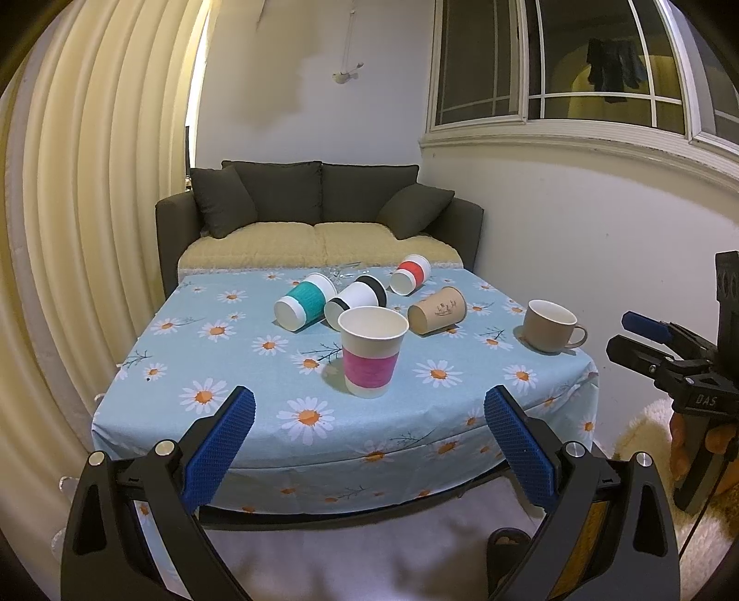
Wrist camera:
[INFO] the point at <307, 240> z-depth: 108.6 centimetres
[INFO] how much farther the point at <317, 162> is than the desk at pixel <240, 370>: 101.3 centimetres
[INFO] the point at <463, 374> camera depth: 37.8 centimetres
